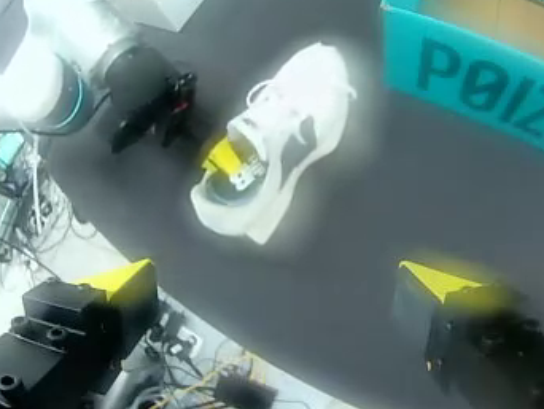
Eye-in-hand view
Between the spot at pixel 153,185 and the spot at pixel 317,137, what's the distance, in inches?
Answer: 10.7in.
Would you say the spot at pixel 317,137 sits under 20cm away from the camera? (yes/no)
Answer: No.
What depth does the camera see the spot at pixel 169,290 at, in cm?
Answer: 46.6cm.
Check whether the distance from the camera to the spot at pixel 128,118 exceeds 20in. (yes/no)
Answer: No.
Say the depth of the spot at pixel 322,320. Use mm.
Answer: 398mm.
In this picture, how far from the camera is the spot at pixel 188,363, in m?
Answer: 1.089m.
